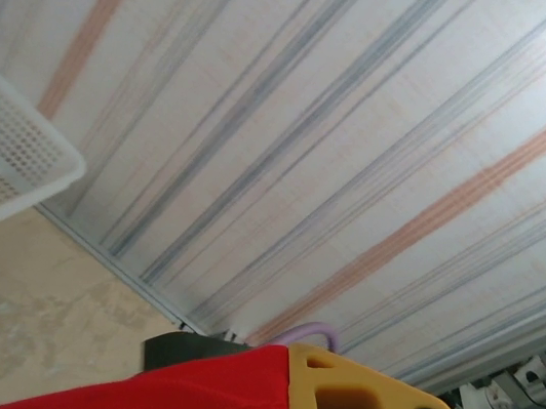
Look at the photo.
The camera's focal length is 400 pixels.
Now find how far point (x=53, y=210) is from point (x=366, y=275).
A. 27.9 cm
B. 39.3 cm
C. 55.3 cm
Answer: C
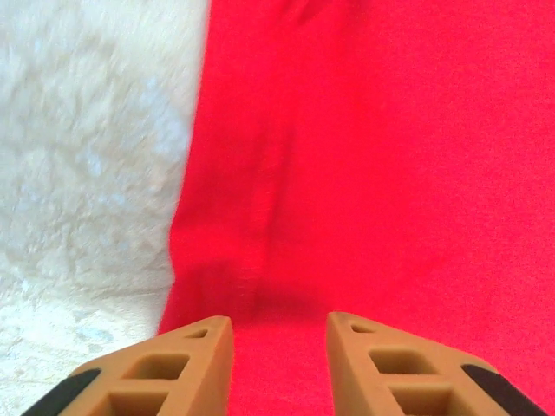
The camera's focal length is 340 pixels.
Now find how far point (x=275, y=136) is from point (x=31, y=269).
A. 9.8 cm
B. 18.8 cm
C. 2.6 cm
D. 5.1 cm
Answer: A
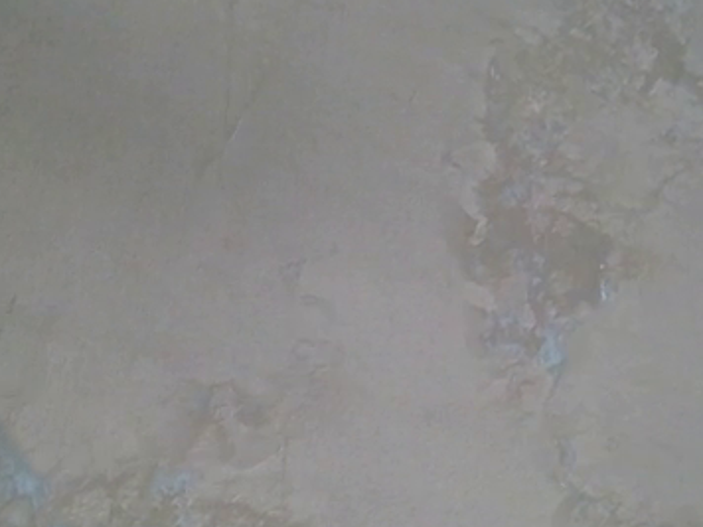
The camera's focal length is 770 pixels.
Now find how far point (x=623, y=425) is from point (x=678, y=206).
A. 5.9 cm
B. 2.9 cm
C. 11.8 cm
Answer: C
